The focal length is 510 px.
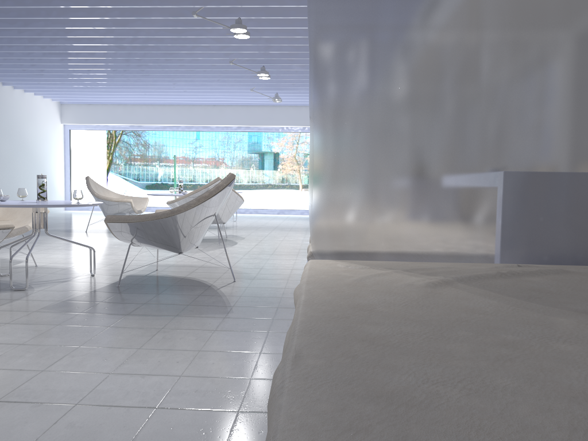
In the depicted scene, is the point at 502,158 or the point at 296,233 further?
the point at 296,233

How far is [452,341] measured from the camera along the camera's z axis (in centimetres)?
92

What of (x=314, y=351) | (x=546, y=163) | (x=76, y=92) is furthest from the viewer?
(x=76, y=92)

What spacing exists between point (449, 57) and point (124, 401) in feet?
5.61

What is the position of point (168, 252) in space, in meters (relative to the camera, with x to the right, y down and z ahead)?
(-1.22, 0.32, 4.97)

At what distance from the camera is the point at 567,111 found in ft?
6.55

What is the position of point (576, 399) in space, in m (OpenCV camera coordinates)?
(0.36, 0.23, 0.65)

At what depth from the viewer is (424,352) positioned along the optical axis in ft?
2.80

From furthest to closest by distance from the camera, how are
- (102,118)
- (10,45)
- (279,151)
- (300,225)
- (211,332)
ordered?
(279,151), (102,118), (300,225), (10,45), (211,332)

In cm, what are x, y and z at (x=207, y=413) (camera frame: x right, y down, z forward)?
(-26, 57, 151)

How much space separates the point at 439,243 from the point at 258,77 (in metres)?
7.07

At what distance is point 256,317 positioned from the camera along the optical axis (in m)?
2.61

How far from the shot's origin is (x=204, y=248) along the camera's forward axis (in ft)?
17.6

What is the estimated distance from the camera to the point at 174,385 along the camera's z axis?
1716mm

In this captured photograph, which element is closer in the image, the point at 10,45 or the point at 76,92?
the point at 10,45

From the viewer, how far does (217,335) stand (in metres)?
2.29

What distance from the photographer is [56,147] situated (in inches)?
454

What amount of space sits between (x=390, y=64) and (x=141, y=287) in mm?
2147

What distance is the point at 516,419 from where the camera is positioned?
60cm

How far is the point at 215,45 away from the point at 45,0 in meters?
2.03

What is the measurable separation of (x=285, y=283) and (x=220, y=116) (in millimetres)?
8577

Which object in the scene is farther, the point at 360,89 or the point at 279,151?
the point at 279,151

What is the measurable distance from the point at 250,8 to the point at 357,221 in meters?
4.11
